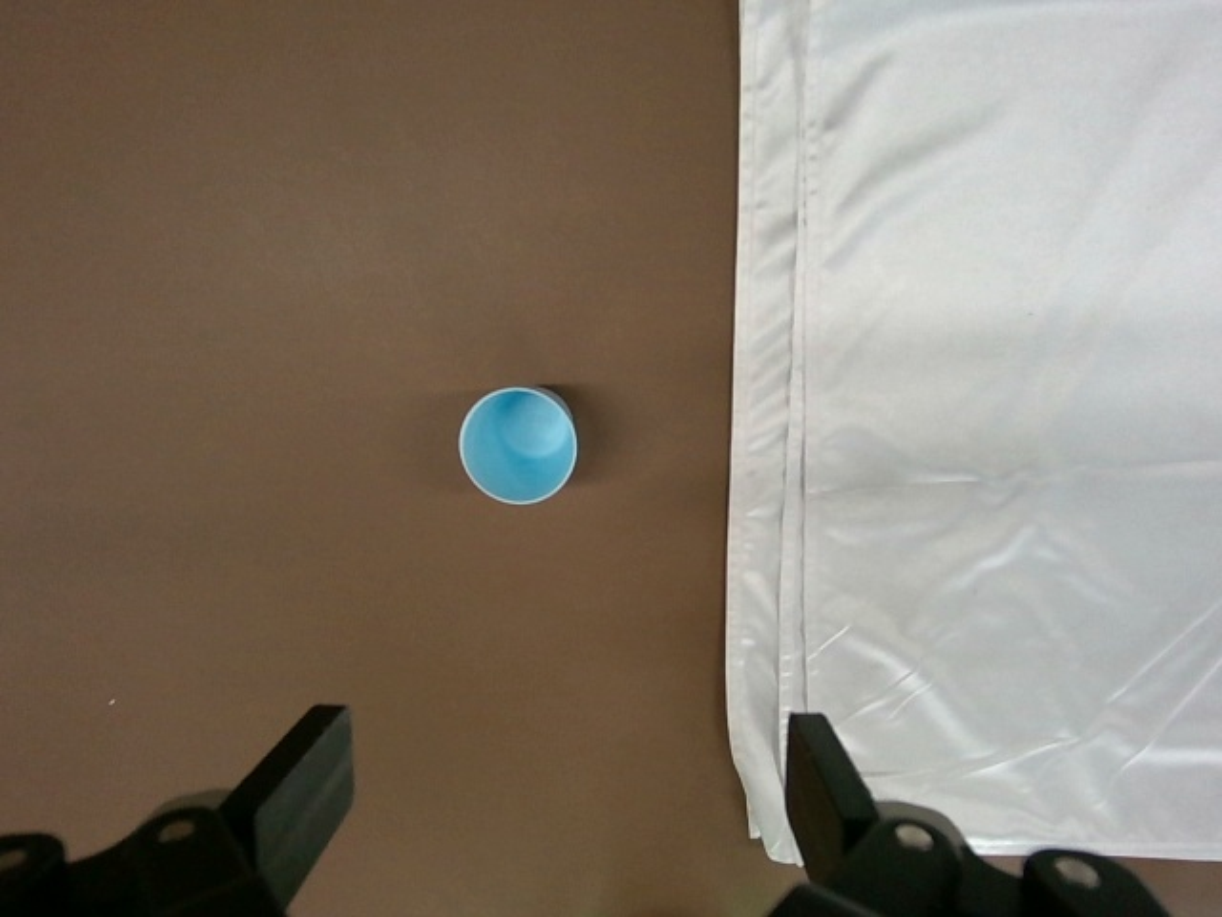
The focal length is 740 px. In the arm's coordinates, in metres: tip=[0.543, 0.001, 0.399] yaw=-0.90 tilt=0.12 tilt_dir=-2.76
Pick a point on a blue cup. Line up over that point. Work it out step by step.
Blue cup: pixel (516, 438)
Where the gripper would land: (621, 440)
Gap right in the image ≈ -0.077 m
Gap up in the image ≈ 0.005 m
Image right, in the arm's axes = (cos(yaw), sin(yaw)) = (cos(-0.90), sin(-0.90)) = (0.622, -0.783)
Image up, in the arm's axes = (-sin(yaw), cos(yaw)) = (0.783, 0.622)
Move = gap right · image right + gap up · image up = -0.077 · (0.622, -0.783) + 0.005 · (0.783, 0.622) = (-0.044, 0.063) m
Goal = tip + move = (0.543, 0.001) + (-0.044, 0.063) = (0.499, 0.064) m
Distance to move = √((-0.044)² + 0.063²) = 0.077 m
Lined up before moving (within 0.02 m)? 0.077 ≥ 0.02, so no
